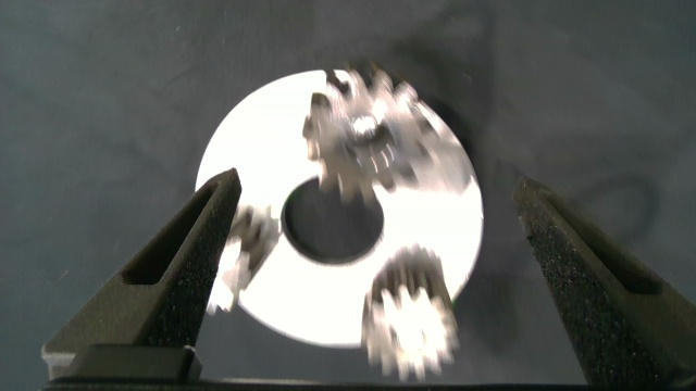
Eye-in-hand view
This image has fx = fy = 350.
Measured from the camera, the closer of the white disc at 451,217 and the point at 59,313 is the white disc at 451,217.
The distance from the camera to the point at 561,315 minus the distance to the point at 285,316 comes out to -0.09 m.
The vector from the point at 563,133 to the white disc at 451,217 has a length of 0.06 m.
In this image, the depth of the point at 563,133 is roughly 0.15 m.
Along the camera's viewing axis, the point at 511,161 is 0.16 m out.
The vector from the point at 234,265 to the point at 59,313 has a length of 0.15 m.
